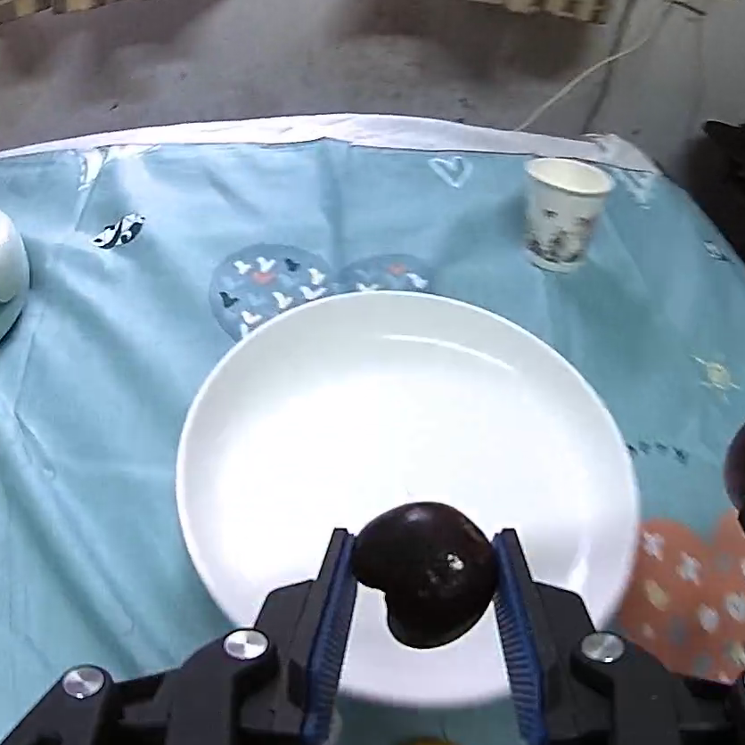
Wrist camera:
<question>In physical terms, which is narrower: the paper cup or the dark plum?</question>
<answer>The dark plum.</answer>
<question>which way does the empty white plate at (405, 391) move in the image to get to the dark plum, up or down?</question>
<answer>Down.</answer>
<question>To sit in the horizontal centre of the image, should the paper cup move right or left?</question>
<answer>Left.</answer>
<question>If someone dragged the empty white plate at (405, 391) to the dark plum, would that drag bring the object closer to the camera or farther from it?</question>
<answer>Closer.</answer>
<question>Does moving the paper cup to where the dark plum is mean moving it farther from the camera or closer to the camera?</question>
<answer>Closer.</answer>
<question>Does the paper cup appear to the left or to the right of the empty white plate at (405, 391) in the frame?</question>
<answer>Right.</answer>
